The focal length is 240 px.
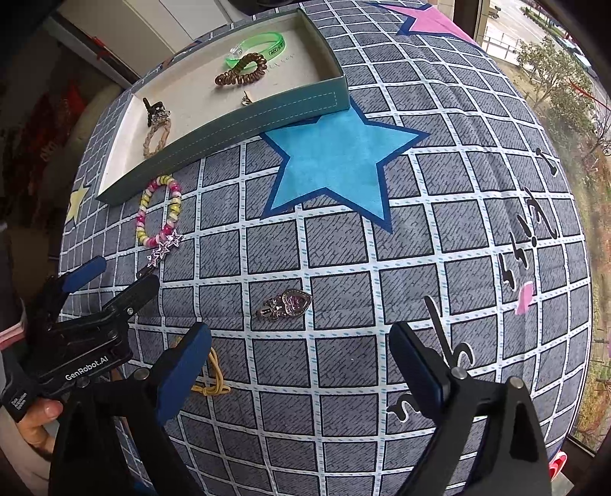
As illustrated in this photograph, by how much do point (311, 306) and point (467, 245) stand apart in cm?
11.0

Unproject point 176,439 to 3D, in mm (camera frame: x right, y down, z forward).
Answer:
(-120, 176, 157)

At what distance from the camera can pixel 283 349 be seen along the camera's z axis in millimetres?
144

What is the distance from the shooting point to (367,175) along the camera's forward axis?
0.148m

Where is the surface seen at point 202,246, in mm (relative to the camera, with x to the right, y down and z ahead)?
(-76, -11, 174)

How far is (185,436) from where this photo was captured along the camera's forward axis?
0.507 feet

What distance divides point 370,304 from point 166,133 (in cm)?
26.8

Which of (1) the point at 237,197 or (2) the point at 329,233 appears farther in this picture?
(1) the point at 237,197

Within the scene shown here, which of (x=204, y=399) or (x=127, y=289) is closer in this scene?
(x=127, y=289)

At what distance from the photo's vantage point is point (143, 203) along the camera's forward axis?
198 mm

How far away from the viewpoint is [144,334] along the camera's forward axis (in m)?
0.179

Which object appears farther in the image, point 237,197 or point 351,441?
point 237,197

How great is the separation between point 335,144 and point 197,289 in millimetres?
151

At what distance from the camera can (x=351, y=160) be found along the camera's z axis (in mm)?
152

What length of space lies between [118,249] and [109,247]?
0.098ft

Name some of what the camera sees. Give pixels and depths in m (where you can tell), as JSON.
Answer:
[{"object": "yellow hair tie", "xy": [214, 382]}, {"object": "heart-shaped clip", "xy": [285, 303], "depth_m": 0.144}, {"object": "star clip", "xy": [164, 248], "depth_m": 0.178}]

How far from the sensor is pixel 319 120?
165mm

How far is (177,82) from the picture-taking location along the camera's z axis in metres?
0.241
